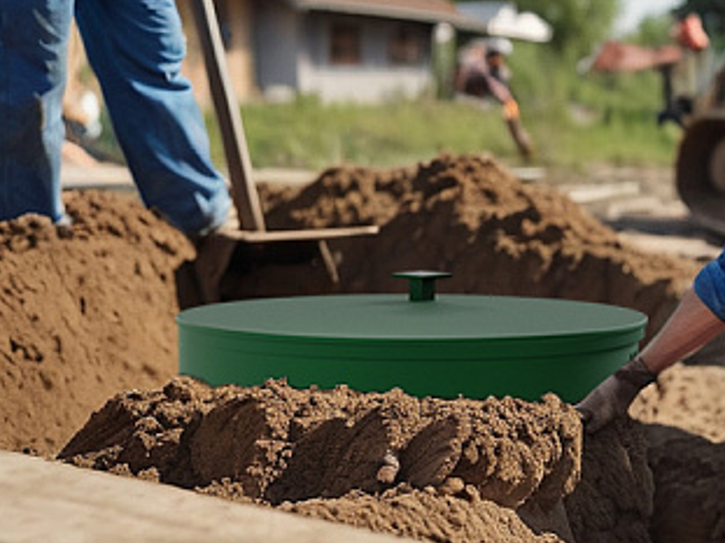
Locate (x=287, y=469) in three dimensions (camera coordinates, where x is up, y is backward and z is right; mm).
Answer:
(-404, -2722, -149)

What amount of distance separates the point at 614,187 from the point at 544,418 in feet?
36.9

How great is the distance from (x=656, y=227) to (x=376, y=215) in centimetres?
597

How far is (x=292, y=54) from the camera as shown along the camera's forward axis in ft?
82.1

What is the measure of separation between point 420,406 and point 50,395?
1.53 metres

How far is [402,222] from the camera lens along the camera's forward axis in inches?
221

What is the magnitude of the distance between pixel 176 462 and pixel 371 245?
107 inches

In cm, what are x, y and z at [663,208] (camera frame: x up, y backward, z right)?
(61, -1261, 294)

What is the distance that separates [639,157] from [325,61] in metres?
9.48

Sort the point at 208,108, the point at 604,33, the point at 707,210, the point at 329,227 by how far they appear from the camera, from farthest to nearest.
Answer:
the point at 604,33 > the point at 208,108 > the point at 707,210 > the point at 329,227

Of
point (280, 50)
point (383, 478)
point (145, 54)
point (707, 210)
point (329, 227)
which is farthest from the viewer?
point (280, 50)

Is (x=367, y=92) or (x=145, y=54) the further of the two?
(x=367, y=92)

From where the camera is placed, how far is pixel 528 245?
5.44 meters

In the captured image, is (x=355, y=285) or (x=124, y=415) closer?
(x=124, y=415)

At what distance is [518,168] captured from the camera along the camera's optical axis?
16.3 metres

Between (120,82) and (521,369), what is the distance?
219cm

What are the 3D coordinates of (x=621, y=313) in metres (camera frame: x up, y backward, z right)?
(-0.12, -3.67, 0.73)

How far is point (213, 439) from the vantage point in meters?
2.88

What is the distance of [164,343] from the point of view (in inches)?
180

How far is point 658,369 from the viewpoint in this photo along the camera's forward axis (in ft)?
9.76

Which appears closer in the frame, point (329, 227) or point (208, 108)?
point (329, 227)

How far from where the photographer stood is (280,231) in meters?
5.21

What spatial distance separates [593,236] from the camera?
572 cm
